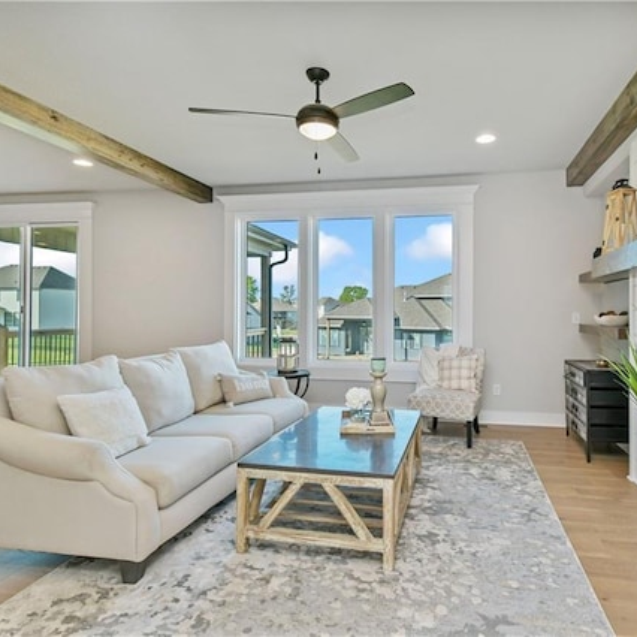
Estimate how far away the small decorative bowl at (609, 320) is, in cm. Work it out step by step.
Opposite edges: (593, 320), (628, 320)
Physical size ≈ 29.3 cm
Size in the image = 628 - 593 = 35 px
Focal length ≈ 450 px
Distance = focal length * physical size / size in the image = 450 * 29.3 / 35 = 376.7 cm
